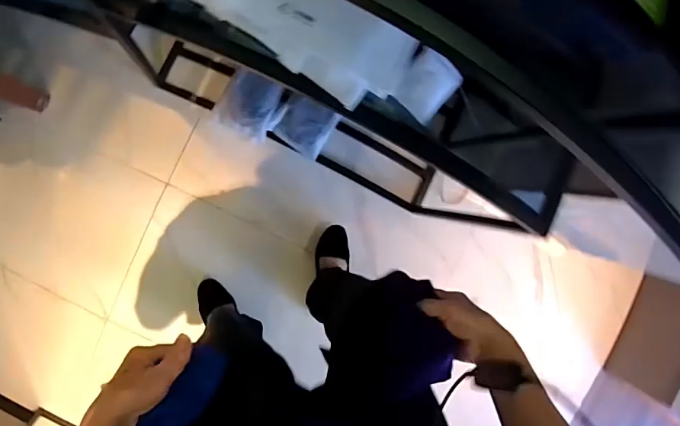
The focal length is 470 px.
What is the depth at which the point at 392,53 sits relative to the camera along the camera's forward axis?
1.905ft

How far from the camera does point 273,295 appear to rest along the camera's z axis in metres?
1.132

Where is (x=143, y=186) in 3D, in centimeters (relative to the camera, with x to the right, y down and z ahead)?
(-47.3, -7.1, 107.3)

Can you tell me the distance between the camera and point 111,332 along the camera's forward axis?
1.060 m

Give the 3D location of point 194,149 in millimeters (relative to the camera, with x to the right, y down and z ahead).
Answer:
(-346, -157, 1088)

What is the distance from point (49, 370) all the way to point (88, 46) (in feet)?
2.874

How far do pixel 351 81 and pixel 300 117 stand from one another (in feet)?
1.740

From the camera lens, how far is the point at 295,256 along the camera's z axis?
1.151 m

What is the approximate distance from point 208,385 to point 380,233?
2.527 ft

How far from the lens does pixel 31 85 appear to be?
0.983m

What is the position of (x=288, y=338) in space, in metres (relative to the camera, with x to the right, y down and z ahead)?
(-0.124, 0.314, 1.144)

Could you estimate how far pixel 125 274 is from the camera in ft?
3.491

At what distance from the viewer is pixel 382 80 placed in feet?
1.936

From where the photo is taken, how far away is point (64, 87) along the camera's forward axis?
101.1 cm

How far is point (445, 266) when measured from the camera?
1251mm
